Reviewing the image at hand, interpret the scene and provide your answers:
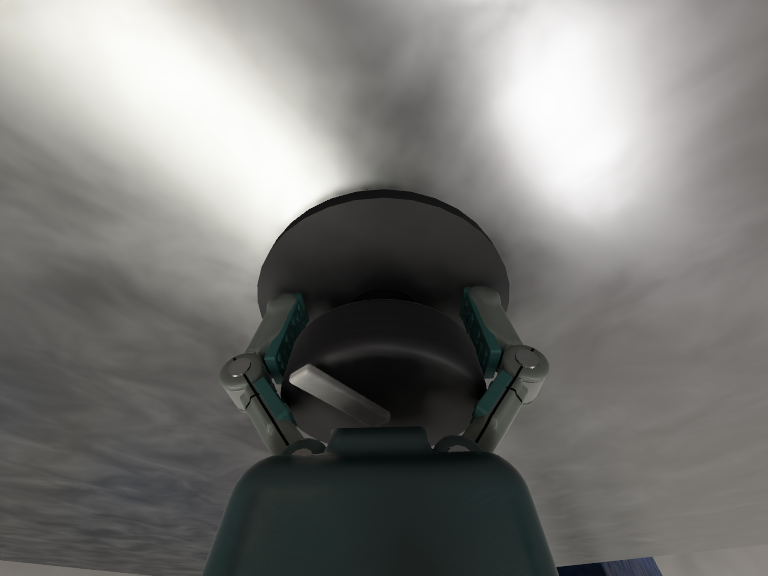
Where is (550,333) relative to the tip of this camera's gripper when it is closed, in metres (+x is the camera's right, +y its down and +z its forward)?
(0.087, 0.016, 0.027)

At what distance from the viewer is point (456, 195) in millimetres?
101

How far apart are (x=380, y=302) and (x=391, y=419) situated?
41 millimetres

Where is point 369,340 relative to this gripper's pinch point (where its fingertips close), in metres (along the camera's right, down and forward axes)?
(-0.003, 0.006, -0.046)

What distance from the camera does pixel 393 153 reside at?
9.2cm

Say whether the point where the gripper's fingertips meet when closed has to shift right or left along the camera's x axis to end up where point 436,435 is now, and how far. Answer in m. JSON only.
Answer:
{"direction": "right", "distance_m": 0.019}

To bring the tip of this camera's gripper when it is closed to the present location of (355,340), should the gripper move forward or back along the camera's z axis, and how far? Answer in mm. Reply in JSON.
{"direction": "back", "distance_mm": 46}

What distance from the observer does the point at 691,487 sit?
0.975 feet

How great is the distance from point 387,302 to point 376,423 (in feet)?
0.126

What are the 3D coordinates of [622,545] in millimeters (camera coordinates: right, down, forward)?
(405, 438, 480)

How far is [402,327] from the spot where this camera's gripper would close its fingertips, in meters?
0.043

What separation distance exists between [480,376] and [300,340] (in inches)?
2.20

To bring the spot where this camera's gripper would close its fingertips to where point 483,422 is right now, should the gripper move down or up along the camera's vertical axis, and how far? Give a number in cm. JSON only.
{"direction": "down", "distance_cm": 2.8}

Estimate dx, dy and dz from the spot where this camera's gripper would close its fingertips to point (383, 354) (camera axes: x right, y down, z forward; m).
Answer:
(0.000, 0.010, -0.046)

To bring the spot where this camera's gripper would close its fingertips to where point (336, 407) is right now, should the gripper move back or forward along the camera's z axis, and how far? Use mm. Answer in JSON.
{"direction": "back", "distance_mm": 38}

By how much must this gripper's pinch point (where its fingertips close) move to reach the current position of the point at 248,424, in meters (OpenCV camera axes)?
(-0.099, 0.093, 0.088)

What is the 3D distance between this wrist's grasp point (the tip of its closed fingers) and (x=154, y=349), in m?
0.132

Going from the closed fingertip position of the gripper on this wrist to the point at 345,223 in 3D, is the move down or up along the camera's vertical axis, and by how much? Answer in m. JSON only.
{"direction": "up", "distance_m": 0.030}

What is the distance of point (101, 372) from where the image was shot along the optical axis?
0.167 meters

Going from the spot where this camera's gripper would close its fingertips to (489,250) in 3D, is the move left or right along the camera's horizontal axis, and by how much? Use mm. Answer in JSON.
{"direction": "right", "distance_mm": 40}
